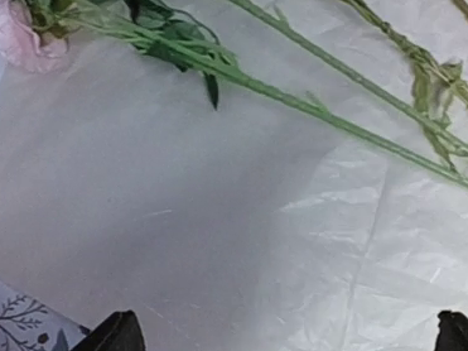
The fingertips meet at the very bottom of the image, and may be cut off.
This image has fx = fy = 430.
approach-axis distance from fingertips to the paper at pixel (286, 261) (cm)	9.7
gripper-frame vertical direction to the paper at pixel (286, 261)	down
